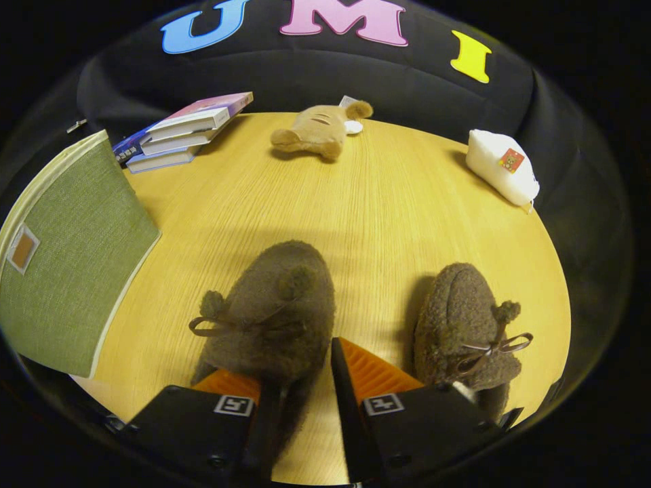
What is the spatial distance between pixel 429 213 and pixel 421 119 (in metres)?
0.528

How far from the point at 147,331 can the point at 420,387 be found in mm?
240

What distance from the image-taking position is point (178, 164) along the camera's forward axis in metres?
0.333

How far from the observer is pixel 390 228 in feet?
0.863

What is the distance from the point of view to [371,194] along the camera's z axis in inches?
11.82

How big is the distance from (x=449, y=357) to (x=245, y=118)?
2.308ft

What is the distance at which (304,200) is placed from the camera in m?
0.284

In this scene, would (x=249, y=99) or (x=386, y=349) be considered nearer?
(x=386, y=349)

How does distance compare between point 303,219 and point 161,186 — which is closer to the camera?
point 303,219

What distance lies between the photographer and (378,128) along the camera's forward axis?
0.477 m

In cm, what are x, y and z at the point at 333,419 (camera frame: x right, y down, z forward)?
(1.0, 15.5, 12.0)

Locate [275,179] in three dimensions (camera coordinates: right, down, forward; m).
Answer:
(-0.072, -0.109, 0.309)

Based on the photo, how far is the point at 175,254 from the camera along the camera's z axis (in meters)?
0.218

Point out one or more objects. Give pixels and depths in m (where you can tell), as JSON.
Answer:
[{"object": "green fabric storage box", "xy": [74, 264]}, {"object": "round wooden table", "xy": [359, 203], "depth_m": 0.286}, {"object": "white soft pouch", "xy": [501, 169]}, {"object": "tan plush toy", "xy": [317, 132], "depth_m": 0.313}]

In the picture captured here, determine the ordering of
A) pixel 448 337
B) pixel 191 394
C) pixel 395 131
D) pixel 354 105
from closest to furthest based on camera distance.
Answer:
pixel 191 394, pixel 448 337, pixel 354 105, pixel 395 131

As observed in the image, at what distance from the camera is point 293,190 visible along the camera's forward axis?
0.295 metres

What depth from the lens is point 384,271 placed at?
0.224 meters

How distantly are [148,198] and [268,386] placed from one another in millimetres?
372
